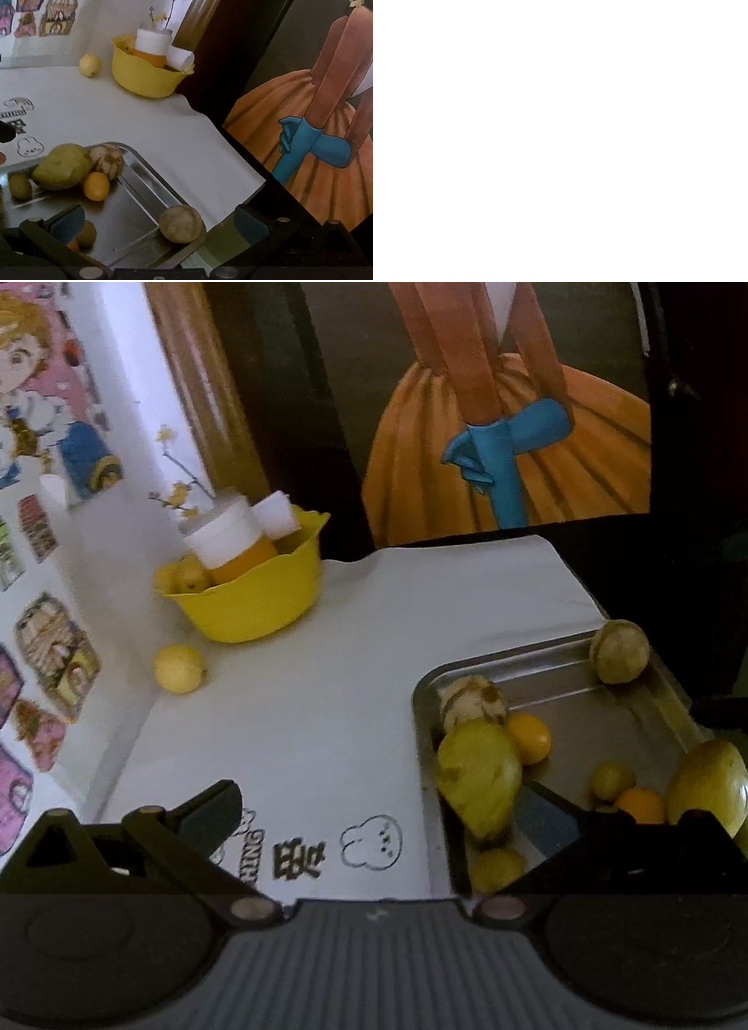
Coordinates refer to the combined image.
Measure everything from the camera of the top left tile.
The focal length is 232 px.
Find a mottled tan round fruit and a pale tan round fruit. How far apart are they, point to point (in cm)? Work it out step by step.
Mottled tan round fruit: pixel (107, 161), depth ≈ 28.7 cm
Pale tan round fruit: pixel (180, 228), depth ≈ 25.2 cm
Gap across the image ≈ 11.6 cm
Depth gap = 28.7 − 25.2 = 3.5 cm
Distance = √(gap across the image² + depth gap²) = √(11.6² + 3.5²) = 12.1 cm
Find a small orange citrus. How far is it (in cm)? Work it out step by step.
Pixel: (96, 185)
Opposite edges: (93, 201), (99, 172)
Apparent span = √((99 − 93)² + (201 − 172)²) = 30 px
Physical span ≈ 3.6 cm
Distance from the camera = focal length × physical span ÷ apparent span = 232 × 3.6 ÷ 30 = 27.8 cm
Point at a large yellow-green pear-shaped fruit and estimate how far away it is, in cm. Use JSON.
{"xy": [62, 166], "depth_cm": 24.2}
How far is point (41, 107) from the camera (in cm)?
37.1
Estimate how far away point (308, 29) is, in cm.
51.2
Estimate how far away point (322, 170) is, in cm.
57.4
